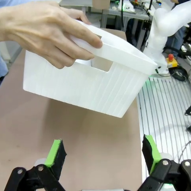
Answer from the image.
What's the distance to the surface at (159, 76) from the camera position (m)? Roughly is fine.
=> Roughly 0.88 metres.
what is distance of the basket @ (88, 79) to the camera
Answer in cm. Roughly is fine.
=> The depth is 30 centimetres.
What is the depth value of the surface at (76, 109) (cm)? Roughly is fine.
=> It's roughly 52 centimetres from the lens.
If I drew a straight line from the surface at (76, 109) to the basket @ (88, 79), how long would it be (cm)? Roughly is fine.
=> Estimated: 24 centimetres.
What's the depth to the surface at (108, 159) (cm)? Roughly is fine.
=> 42 centimetres or so.
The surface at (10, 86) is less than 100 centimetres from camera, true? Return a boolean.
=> true
